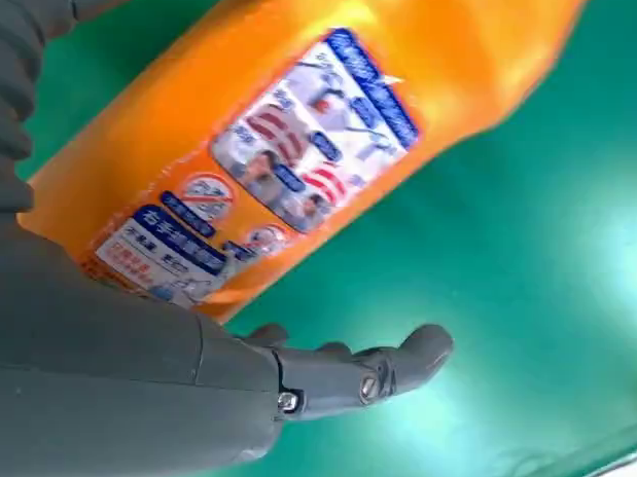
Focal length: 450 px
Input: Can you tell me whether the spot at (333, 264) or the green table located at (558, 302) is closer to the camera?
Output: The spot at (333, 264).
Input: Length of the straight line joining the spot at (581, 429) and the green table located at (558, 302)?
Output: 27.3 cm.
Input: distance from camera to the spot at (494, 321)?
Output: 31.4 cm.
